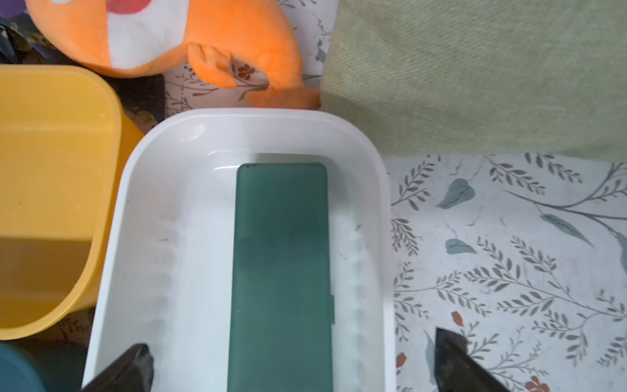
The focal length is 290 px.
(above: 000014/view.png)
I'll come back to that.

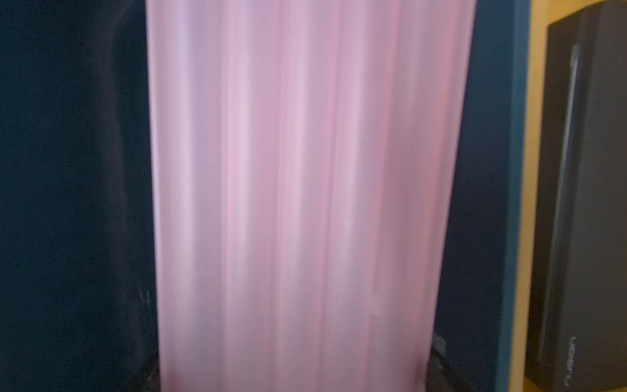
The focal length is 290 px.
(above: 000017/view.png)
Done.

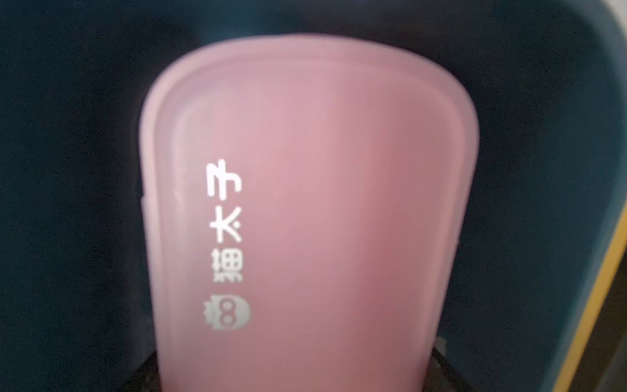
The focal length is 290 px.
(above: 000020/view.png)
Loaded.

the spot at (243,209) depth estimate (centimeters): 6.4
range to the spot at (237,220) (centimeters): 6.4
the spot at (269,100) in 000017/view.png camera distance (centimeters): 6.9
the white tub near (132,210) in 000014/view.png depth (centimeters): 18.1
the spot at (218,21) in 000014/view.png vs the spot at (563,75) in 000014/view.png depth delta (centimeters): 6.2
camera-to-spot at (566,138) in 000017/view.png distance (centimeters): 15.9
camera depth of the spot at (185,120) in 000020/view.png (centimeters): 5.8
